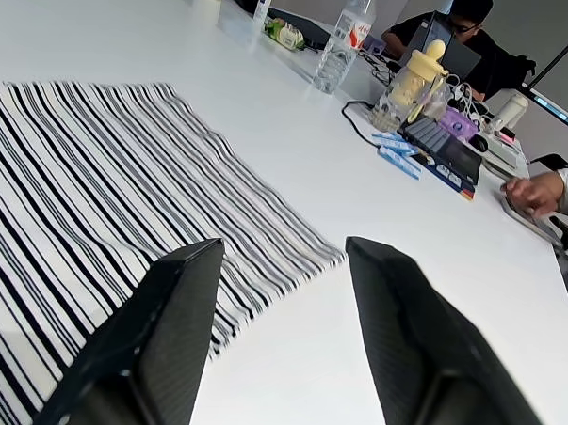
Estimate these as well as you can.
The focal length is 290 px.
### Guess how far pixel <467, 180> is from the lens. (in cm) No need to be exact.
About 67 cm.

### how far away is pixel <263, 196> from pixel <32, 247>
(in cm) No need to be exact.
Best guess: 20 cm.

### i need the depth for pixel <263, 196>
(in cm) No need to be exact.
I'd estimate 33 cm.

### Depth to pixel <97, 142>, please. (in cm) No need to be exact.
Pixel <97, 142> sits about 28 cm away.

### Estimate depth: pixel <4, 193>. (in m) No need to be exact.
Maybe 0.21 m.

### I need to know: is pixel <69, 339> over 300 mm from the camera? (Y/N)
N

